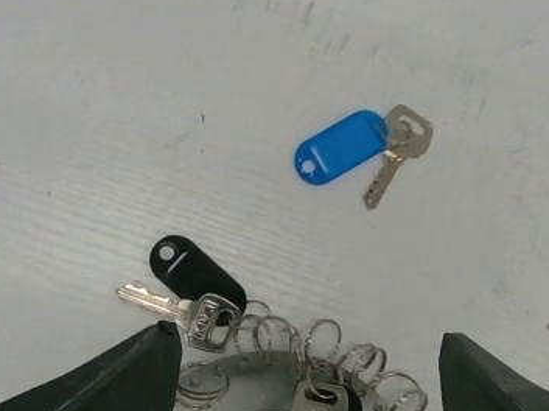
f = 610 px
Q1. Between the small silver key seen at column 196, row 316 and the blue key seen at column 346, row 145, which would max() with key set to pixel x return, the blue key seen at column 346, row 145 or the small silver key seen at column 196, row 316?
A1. the blue key

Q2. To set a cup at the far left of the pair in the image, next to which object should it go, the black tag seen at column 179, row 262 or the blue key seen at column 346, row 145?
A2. the black tag

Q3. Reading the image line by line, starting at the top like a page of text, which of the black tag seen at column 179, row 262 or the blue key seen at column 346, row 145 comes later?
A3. the black tag

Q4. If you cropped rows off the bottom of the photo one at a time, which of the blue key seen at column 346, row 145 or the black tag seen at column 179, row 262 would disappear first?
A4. the black tag

